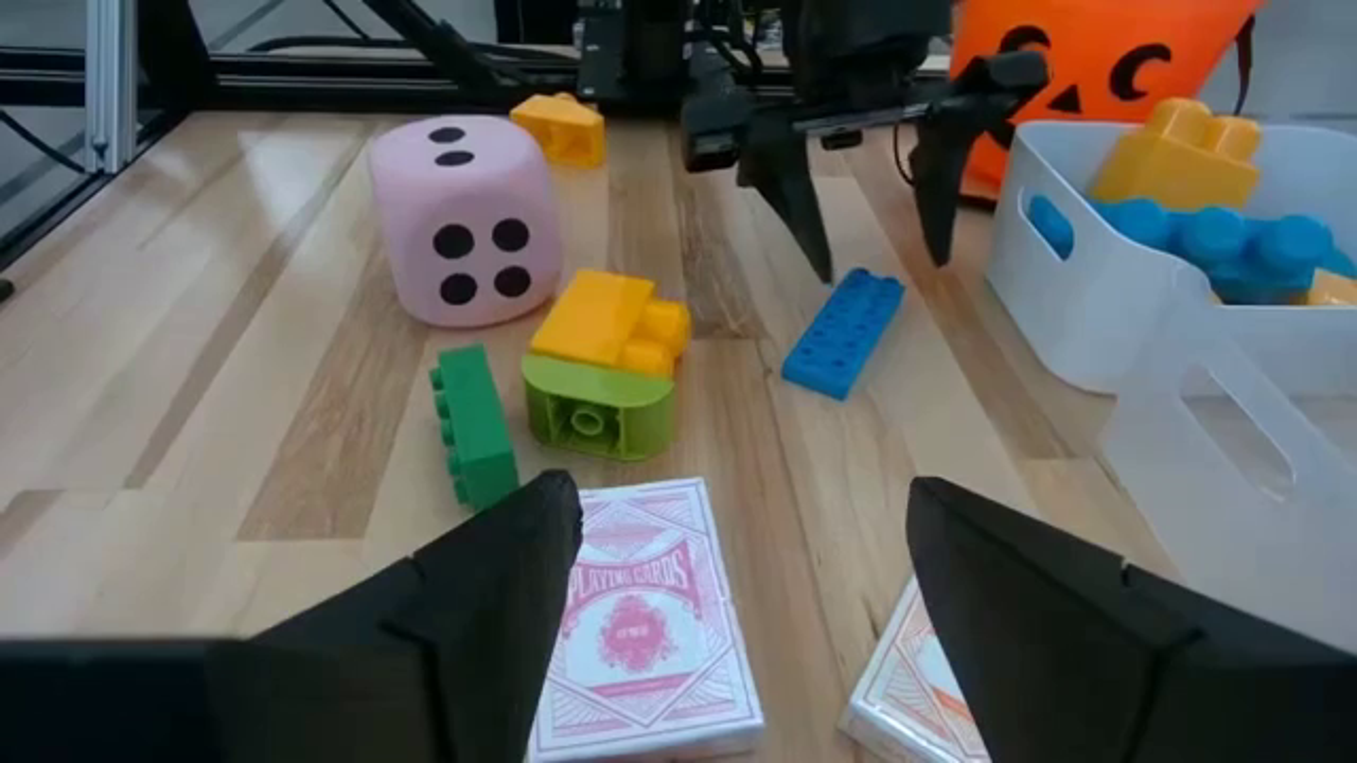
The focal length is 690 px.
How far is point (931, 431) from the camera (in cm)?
30.7
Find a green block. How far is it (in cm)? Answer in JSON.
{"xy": [482, 467], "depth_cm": 24.6}
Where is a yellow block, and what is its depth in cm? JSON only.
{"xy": [1179, 162], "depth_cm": 34.6}
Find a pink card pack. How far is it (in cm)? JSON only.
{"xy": [647, 689], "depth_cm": 19.8}
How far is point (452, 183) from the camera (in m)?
0.299
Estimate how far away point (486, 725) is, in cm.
7.2
